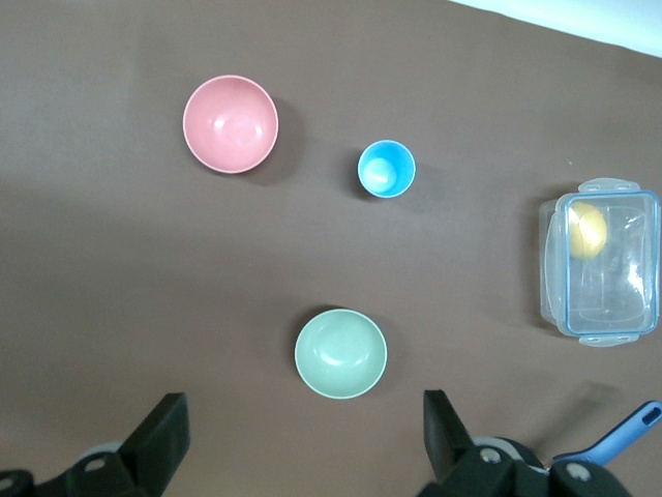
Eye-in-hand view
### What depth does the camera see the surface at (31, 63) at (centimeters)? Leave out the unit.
60.6

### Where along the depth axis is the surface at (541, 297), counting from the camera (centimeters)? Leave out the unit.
62.5

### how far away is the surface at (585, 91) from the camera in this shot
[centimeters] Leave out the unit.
60.5

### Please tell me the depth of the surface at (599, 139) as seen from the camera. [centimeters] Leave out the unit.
61.0

